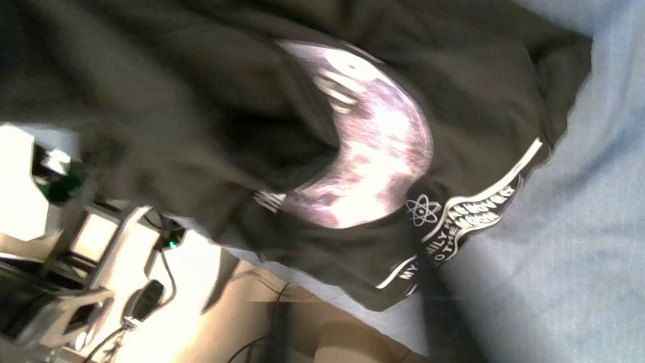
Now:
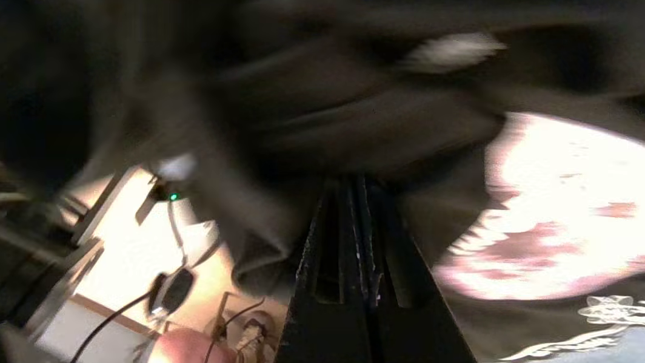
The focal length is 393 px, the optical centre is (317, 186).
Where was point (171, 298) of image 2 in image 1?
[141, 307]
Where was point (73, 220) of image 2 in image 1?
[84, 274]
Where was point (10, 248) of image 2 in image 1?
[9, 279]
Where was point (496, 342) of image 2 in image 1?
[360, 266]
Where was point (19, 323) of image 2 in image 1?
[10, 337]
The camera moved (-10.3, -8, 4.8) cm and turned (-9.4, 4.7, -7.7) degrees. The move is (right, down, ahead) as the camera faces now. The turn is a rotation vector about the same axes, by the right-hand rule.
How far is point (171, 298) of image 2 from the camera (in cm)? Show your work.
Same point in image 1: (141, 307)
Lens distortion: small
Without the rotation = (141, 307) rotated by (9.4, -4.7, 7.7) degrees = (96, 216)
Parallax in y = 216 - 298 = -82 px
Pixels from centre = 216 - 186 = 30 px
Depth = (focal length * move down - pixels from centre * move ahead) / parallax = (393 * (-8) - 30 * 4.8) / (-82) = (-3144 - 144) / (-82) = -3288 / (-82) = 40.1 cm
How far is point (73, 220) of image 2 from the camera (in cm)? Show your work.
Same point in image 1: (84, 274)
Lens distortion: small
Without the rotation = (84, 274) rotated by (9.4, -4.7, 7.7) degrees = (37, 176)
Parallax in y = 176 - 220 = -44 px
Pixels from centre = 176 - 186 = -10 px
Depth = (focal length * move down - pixels from centre * move ahead) / parallax = (393 * (-8) - (-10) * 4.8) / (-44) = (-3144 - (-48)) / (-44) = -3096 / (-44) = 70.4 cm
